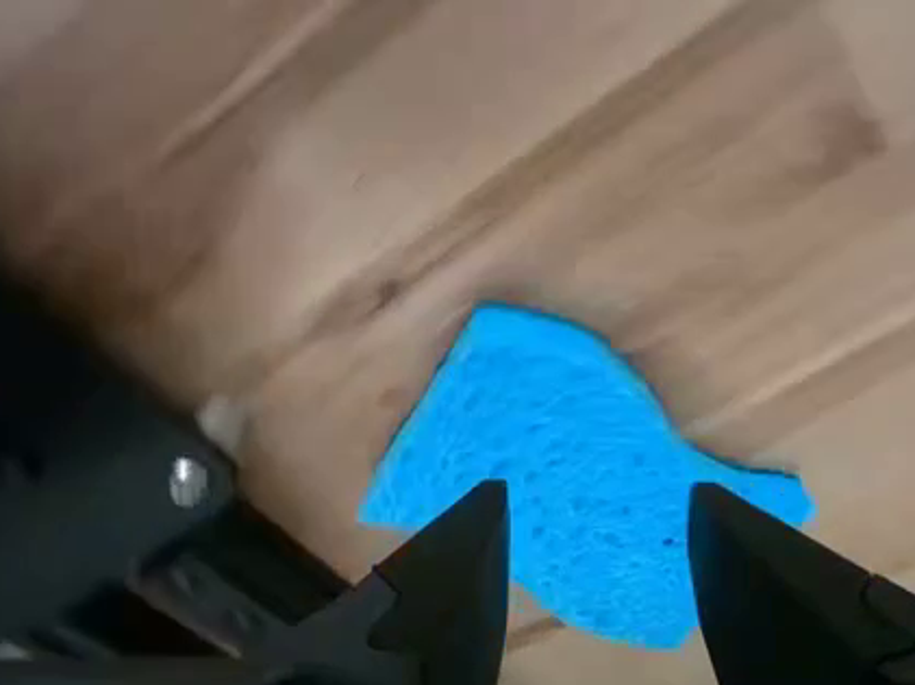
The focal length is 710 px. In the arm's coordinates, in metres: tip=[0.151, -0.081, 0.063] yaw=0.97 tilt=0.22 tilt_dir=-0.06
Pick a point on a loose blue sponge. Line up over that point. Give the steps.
Loose blue sponge: pixel (563, 466)
Spot straight below the gripper: (558, 336)
Error right in the image ≈ 0.002 m
Error up in the image ≈ -0.038 m
Image right, in the arm's axes = (cos(yaw), sin(yaw)) = (cos(0.97), sin(0.97)) = (0.565, 0.825)
Image up, in the arm's axes = (-sin(yaw), cos(yaw)) = (-0.825, 0.565)
Move = error right × image right + error up × image up = 0.002 × (0.565, 0.825) + (-0.038) × (-0.825, 0.565) = (0.032, -0.020) m
Target = tip + move = (0.151, -0.081) + (0.032, -0.020) = (0.183, -0.101) m
Length of the move = √(0.032² + (-0.020)²) = 0.038 m
Lined up to begin with (within 0.02 m)? 0.038 ≥ 0.02, so no
